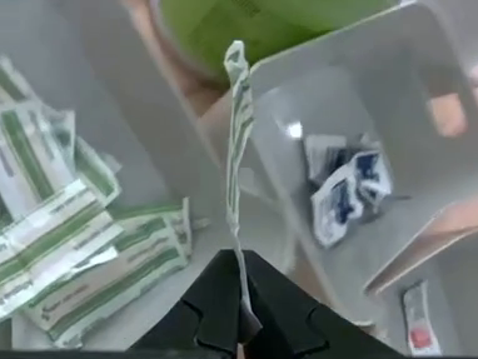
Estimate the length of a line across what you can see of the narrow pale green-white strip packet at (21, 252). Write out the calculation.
True span ≈ 3.2 cm
Edge pixels: (7, 228), (44, 289)
Apparent span = √((44 − 7)² + (289 − 228)²) = 71 px
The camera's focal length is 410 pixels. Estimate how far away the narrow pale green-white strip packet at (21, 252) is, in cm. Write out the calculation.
Depth = focal length × true span ÷ apparent span = 410 × 3.2 ÷ 71 = 18.5 cm
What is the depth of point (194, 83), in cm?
26.4
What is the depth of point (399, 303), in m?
0.325
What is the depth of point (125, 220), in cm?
21.9
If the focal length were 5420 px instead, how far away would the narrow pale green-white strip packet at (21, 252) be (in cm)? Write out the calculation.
Depth = focal length × true span ÷ apparent span = 5420 × 3.2 ÷ 71 = 244.3 cm
